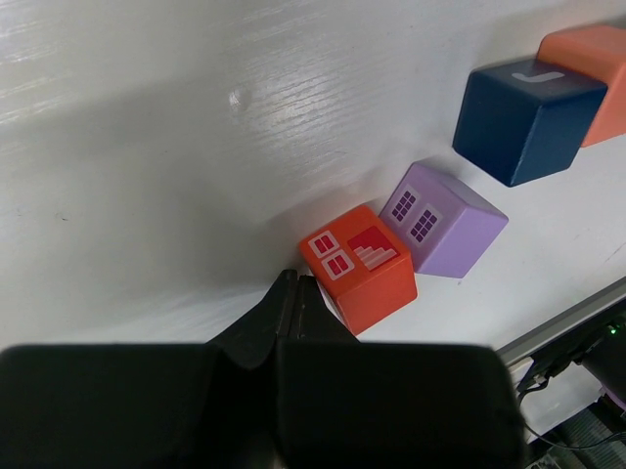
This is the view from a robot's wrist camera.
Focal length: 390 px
If you crop this photo a little at a time from the bottom edge, which of the purple block located at [451, 225] or the dark blue block located at [529, 111] gets cut off first?
Answer:
The purple block.
If detections are sorted by top-left-origin y in ascending order, which comes first, the red-orange block located at [355, 256] or the dark blue block located at [529, 111]?
Answer:
The dark blue block.
Taking max over x of the image's centre point and the purple block located at [451, 225], which would be picked, the object or the centre?
Answer:
The object.
